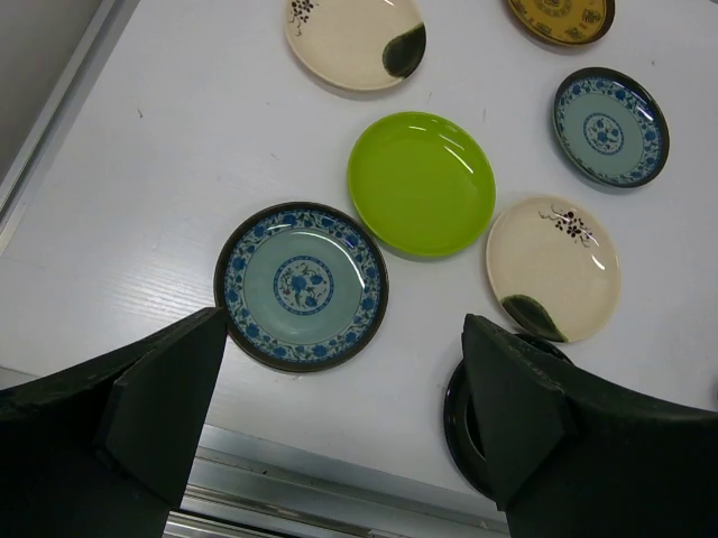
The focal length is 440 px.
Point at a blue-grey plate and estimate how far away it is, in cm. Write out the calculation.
Location: (611, 129)
Endpoints: (564, 81), (658, 174)
Size in the image = sqrt((658 - 564)^2 + (174 - 81)^2) = 132 px
True size ≈ 15.1 cm
Distance from the camera = focal length * true size / size in the image = 440 * 15.1 / 132 = 50.3 cm
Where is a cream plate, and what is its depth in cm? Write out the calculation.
Location: (552, 260)
Endpoints: (501, 215), (606, 320)
Size in the image = sqrt((606 - 501)^2 + (320 - 215)^2) = 148 px
True size ≈ 15.5 cm
Distance from the camera = focal length * true size / size in the image = 440 * 15.5 / 148 = 46.1 cm
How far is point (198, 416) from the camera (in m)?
0.128
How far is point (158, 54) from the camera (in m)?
0.419
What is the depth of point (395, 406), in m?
0.392
